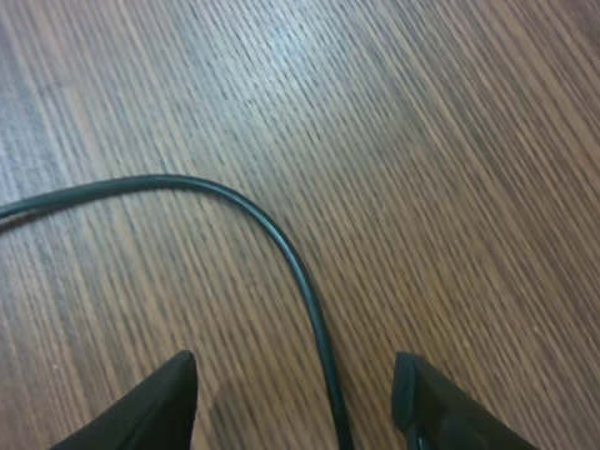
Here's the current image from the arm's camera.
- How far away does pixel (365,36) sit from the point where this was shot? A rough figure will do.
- 12 cm.
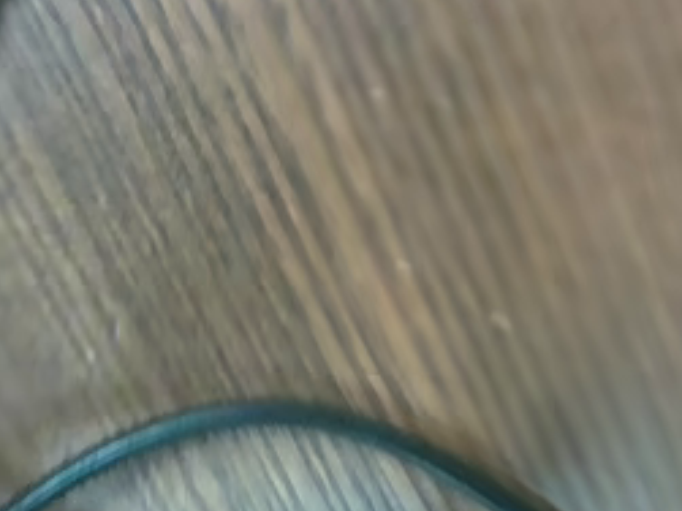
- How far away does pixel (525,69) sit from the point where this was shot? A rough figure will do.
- 10 cm.
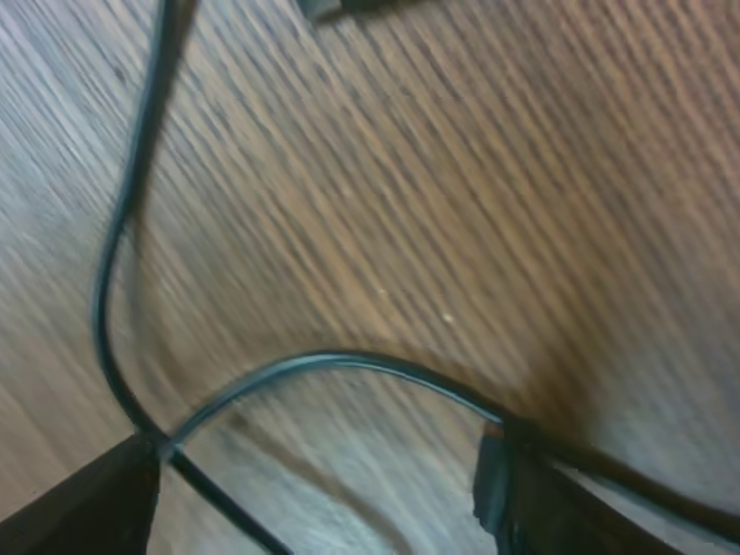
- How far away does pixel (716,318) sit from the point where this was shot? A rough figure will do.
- 9 cm.
